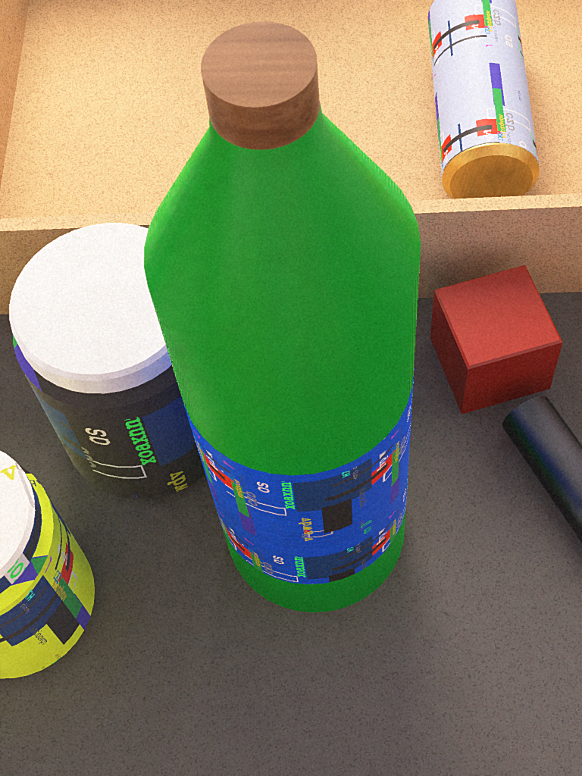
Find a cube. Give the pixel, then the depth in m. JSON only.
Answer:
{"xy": [494, 339], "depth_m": 0.551}

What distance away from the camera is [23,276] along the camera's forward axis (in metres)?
0.498

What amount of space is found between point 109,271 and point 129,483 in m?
0.112

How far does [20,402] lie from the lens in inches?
23.93

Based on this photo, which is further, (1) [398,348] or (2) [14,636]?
(2) [14,636]

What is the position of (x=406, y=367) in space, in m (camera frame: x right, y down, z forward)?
(0.040, -0.007, 0.390)

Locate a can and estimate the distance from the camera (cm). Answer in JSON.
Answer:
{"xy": [481, 99], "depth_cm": 61.7}

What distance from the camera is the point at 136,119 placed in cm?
69.8

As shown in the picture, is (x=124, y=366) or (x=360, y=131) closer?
(x=124, y=366)

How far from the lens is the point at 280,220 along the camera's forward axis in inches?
12.32

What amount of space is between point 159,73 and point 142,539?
0.313 m

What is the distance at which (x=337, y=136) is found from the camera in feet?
1.050

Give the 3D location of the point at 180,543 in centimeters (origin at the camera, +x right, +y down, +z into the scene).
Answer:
(-5.5, 7.7, 56.2)

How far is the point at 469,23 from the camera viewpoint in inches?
25.45

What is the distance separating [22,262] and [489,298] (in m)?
0.242

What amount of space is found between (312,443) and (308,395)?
0.034 metres

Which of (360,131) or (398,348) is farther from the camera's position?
(360,131)

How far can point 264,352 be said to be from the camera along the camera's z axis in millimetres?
336

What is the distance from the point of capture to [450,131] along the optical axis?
2.038ft
